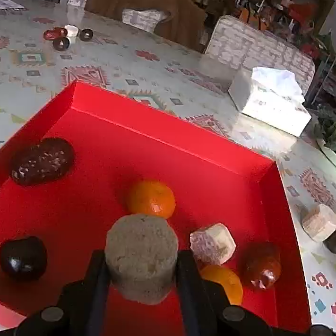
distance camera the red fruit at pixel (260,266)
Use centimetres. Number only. 19.1
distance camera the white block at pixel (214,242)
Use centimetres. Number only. 18.9
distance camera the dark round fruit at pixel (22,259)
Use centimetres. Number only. 14.4
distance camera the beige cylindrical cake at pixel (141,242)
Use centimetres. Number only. 11.4
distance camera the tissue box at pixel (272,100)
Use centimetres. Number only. 44.2
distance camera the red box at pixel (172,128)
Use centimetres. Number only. 29.7
